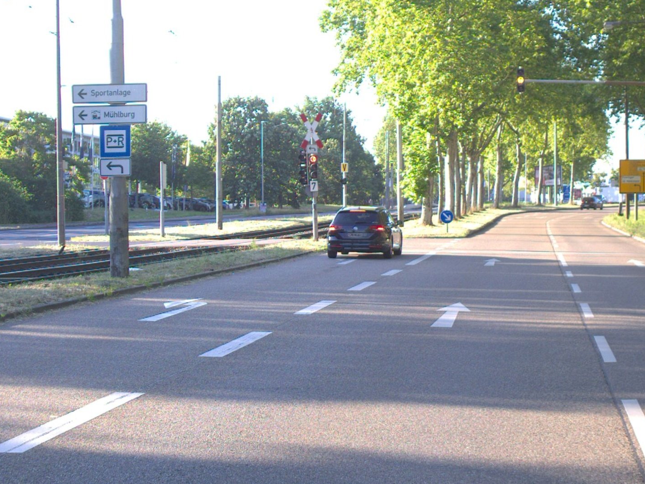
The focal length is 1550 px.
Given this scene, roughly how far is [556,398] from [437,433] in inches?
91.7

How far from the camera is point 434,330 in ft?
61.7

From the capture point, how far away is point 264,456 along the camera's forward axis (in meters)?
9.28

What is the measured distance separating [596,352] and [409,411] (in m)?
5.37

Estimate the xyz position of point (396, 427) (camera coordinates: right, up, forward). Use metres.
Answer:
(0.50, -1.26, 10.59)

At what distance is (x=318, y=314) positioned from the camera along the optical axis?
2110 centimetres

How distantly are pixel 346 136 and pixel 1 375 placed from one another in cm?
4086

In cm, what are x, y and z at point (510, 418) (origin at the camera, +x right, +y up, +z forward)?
(134, -125, 1112)

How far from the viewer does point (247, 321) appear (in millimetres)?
19809

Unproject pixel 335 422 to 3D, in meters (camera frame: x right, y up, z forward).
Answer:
(0.09, -1.25, 10.87)

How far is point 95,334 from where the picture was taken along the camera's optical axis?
17.5m

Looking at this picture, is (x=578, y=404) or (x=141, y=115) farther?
(x=141, y=115)

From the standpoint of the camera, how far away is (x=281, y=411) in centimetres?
1127

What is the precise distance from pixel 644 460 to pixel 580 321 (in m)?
11.1

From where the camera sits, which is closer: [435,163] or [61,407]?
[61,407]

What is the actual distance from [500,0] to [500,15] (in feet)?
6.08

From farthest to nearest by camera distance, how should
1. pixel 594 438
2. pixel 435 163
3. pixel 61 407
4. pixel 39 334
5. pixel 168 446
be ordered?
pixel 435 163 → pixel 39 334 → pixel 61 407 → pixel 594 438 → pixel 168 446

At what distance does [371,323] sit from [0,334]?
4.71m

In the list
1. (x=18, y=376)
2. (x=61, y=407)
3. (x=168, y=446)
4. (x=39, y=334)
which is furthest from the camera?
(x=39, y=334)

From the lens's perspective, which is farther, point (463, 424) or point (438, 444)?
point (463, 424)

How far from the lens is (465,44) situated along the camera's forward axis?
7217 cm

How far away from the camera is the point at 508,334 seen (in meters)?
18.1

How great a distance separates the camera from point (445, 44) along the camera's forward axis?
72.9 meters
